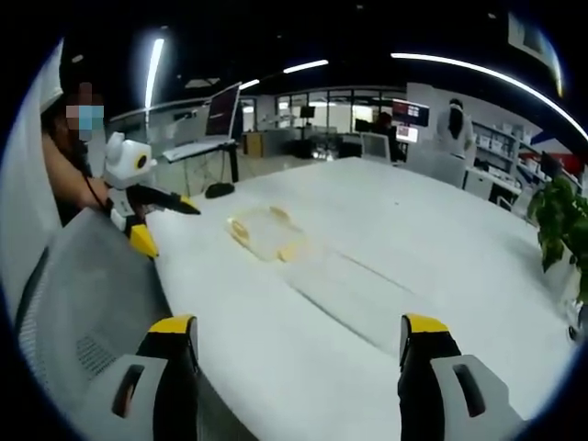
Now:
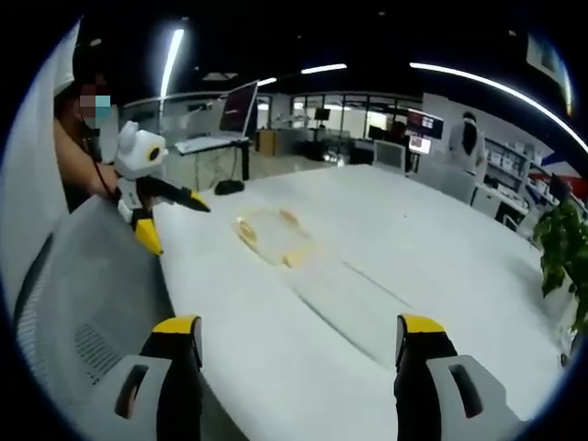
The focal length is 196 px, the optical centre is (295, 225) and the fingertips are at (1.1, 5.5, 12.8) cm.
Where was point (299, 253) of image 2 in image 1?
[292, 248]
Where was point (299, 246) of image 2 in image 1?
[291, 241]
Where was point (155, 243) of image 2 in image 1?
[150, 247]
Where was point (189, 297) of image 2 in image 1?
[186, 299]
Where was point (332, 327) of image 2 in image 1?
[332, 318]
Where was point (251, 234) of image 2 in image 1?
[243, 233]
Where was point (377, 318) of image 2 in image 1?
[377, 306]
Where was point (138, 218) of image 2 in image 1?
[132, 224]
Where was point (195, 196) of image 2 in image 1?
[185, 200]
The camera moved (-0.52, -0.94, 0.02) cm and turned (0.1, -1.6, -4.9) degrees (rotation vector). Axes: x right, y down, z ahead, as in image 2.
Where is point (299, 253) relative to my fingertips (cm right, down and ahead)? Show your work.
In image 1: (292, 248)
Lens distortion: small
With the camera's turn undone = (292, 248) rotated by (-0.1, 1.6, 4.9) degrees = (295, 248)
Disparity in y = 248 - 253 = -5 px, too small to triangulate
Depth by eye ≈ 34.5 cm
Right of the camera ≈ 0.6 cm
Down from the camera ≈ 5.1 cm
From the fingertips = (right, down, depth) - fingertips = (0.6, 5.1, 34.5) - (1.1, 5.5, 12.8) = (-0.5, -0.4, 21.7) cm
Would the fingertips close on that exact spot? no
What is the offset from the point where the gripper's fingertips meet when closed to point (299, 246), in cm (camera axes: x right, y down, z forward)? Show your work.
In image 1: (291, 241)
Lens distortion: small
With the camera's turn undone = (291, 241) rotated by (-0.1, 1.6, 4.9) degrees = (295, 241)
Disparity in y = 241 - 246 = -5 px, too small to triangulate
Depth by eye ≈ 36.2 cm
Right of the camera ≈ 0.6 cm
Down from the camera ≈ 4.0 cm
From the fingertips = (right, down, depth) - fingertips = (0.6, 4.0, 36.2) - (1.1, 5.5, 12.8) = (-0.5, -1.5, 23.4) cm
Would the fingertips close on that exact spot? no
